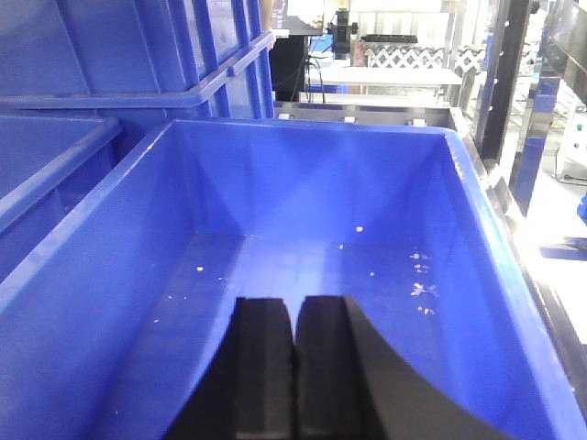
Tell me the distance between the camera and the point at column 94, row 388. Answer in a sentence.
That's 398 millimetres.
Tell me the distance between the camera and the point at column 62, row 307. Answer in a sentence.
That's 350 millimetres.
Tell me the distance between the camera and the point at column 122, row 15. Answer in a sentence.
That's 501 millimetres.
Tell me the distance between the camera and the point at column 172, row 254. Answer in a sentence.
That's 560 millimetres.
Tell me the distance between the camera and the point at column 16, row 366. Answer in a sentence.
That's 306 millimetres.
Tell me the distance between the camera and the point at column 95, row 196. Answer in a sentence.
That's 402 millimetres.
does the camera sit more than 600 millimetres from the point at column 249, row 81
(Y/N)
Y
